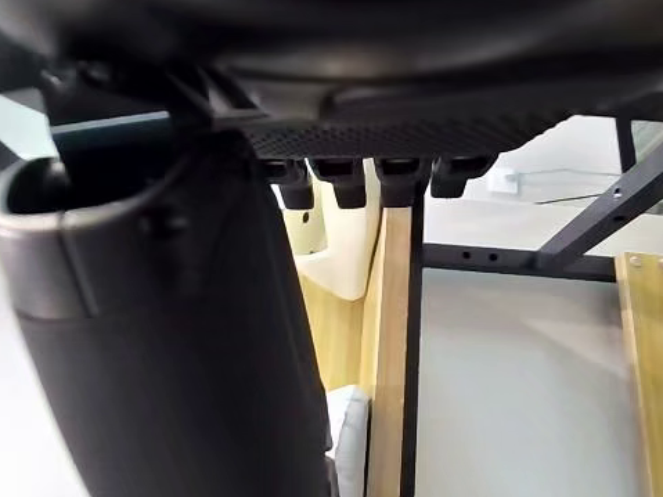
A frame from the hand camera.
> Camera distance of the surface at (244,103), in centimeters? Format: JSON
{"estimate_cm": 6.3}
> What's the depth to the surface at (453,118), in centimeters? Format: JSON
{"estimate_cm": 6.6}
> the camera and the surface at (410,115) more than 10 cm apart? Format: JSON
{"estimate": false}
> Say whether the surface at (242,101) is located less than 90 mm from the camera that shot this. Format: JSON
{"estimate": true}
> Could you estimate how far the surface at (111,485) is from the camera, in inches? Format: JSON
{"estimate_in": 2.3}
